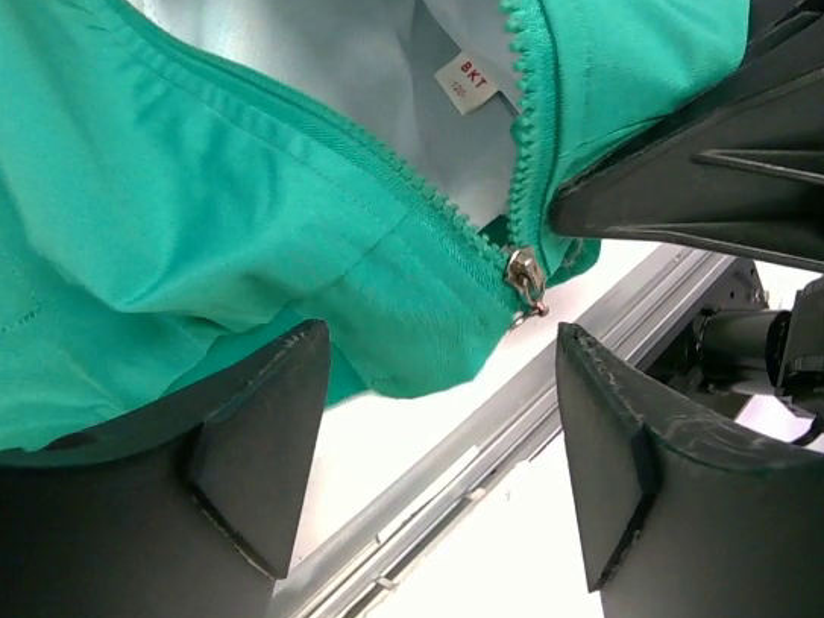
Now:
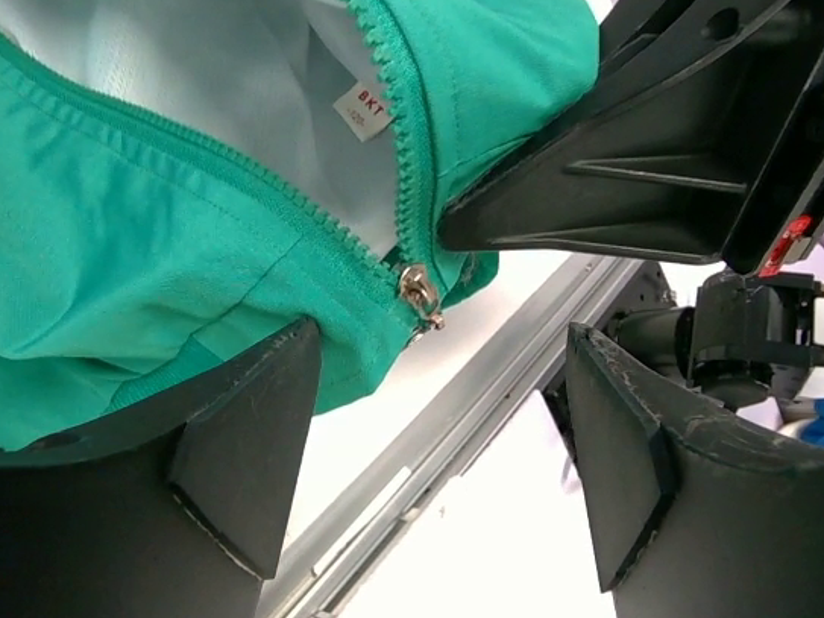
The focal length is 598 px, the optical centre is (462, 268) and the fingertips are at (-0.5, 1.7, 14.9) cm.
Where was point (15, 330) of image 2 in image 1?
[121, 283]
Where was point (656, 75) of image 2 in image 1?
[817, 58]
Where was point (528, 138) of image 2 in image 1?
[658, 121]
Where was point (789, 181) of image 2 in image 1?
out of view
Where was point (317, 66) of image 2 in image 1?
[421, 33]
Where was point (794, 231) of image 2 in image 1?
out of view
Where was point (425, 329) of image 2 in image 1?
[527, 315]
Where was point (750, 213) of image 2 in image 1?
out of view
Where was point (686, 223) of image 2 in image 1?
[820, 227]
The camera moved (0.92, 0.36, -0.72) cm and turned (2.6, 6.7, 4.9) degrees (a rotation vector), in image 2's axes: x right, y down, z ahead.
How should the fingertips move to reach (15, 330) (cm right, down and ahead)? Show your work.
Same point in image 1: (121, 283)
Lens distortion: small
Corrected for the turn = (121, 283) rotated by (-2.6, -6.7, -4.9) degrees = (24, 347)
Shift in y = 347 - 330 = 17 px
Pixels from centre = 347 - 268 = 79 px
Depth = (focal length * move down - pixels from centre * move ahead) / shift = (598 * 0.36 - 79 * (-0.72)) / 17 = (215.28 - (-56.88)) / 17 = 272.16 / 17 = 16.0 cm
Right of the camera = (x - centre x) * depth / focal length = (15 - 462) * 16.0 / 598 = -12.0 cm
Down from the camera = (y - centre y) * depth / focal length = (330 - 268) * 16.0 / 598 = 1.7 cm
From the fingertips = (right, down, depth) - fingertips = (-12.0, 1.7, 16.0) - (-0.5, 1.7, 14.9) = (-11.5, 0.0, 1.1) cm
Between the fingers? no
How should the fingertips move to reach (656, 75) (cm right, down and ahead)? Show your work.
Same point in image 1: (817, 58)
Lens distortion: small
Corrected for the turn = (817, 58) rotated by (-2.6, -6.7, -4.9) degrees = (708, 75)
Shift in x = 708 - 656 = 52 px
Pixels from centre = 708 - 462 = 246 px
Depth = (focal length * move right - pixels from centre * move ahead) / shift = (598 * 0.92 - 246 * (-0.72)) / 52 = (550.16 - (-177.12)) / 52 = 727.28 / 52 = 14.0 cm
Right of the camera = (x - centre x) * depth / focal length = (656 - 462) * 14.0 / 598 = 4.5 cm
Down from the camera = (y - centre y) * depth / focal length = (75 - 268) * 14.0 / 598 = -4.5 cm
From the fingertips = (right, down, depth) - fingertips = (4.5, -4.5, 14.0) - (-0.5, 1.7, 14.9) = (5.0, -6.2, -0.9) cm
Between the fingers? no
